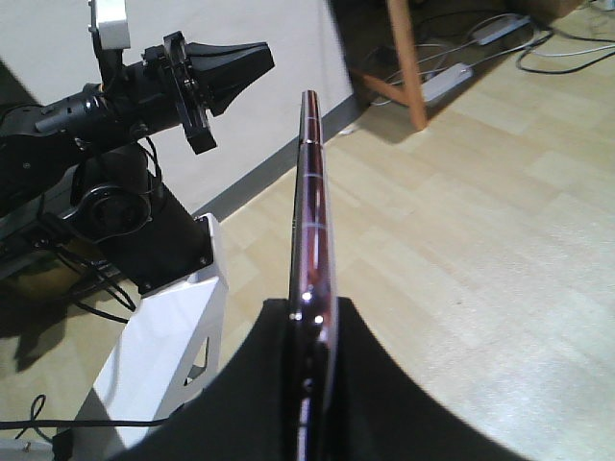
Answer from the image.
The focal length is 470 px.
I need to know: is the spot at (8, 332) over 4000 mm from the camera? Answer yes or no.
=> no
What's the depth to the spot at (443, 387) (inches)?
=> 44.0 in
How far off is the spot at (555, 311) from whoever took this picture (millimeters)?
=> 1147 mm
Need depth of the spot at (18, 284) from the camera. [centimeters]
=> 168.3 cm
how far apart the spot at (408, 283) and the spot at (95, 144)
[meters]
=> 1.053 m
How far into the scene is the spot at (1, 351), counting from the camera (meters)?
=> 1.708 m
